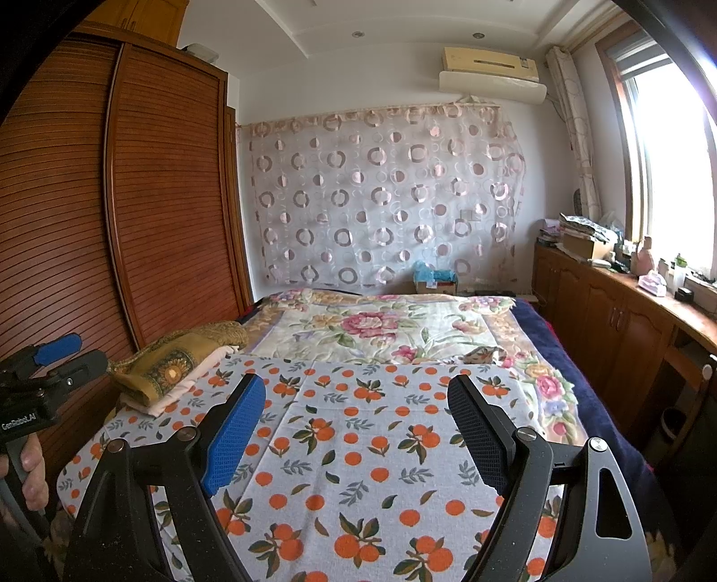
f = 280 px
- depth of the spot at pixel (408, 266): 2206 millimetres.
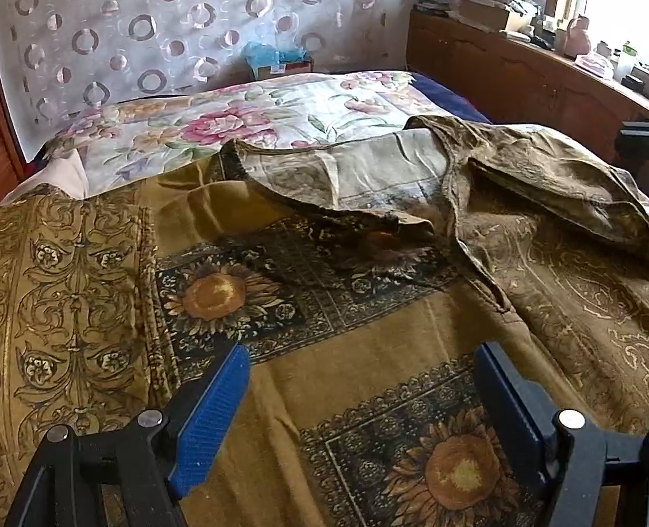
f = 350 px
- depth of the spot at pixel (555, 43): 1259 millimetres.
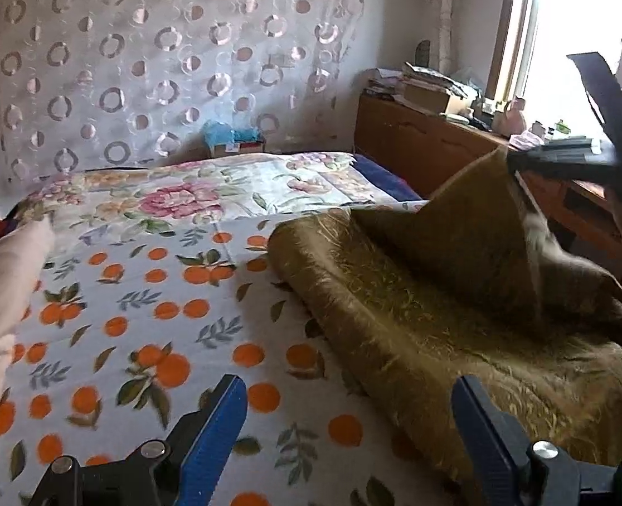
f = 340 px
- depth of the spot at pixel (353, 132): 2324 millimetres.
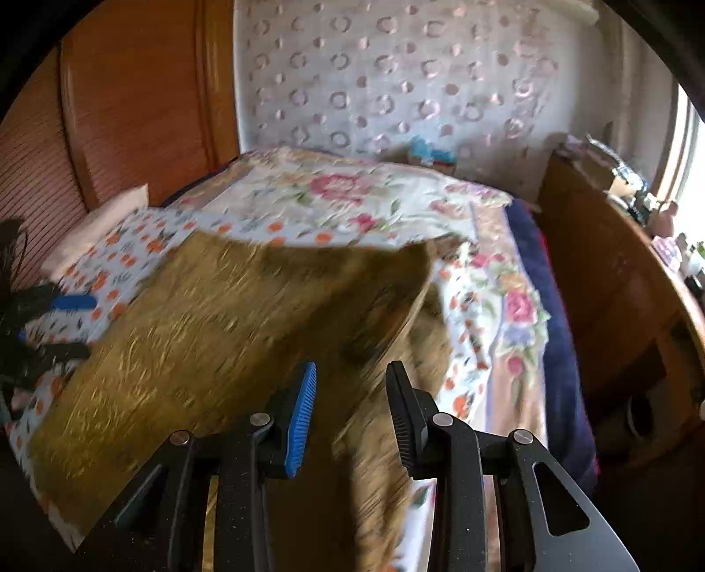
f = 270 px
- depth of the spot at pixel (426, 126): 1596 millimetres.
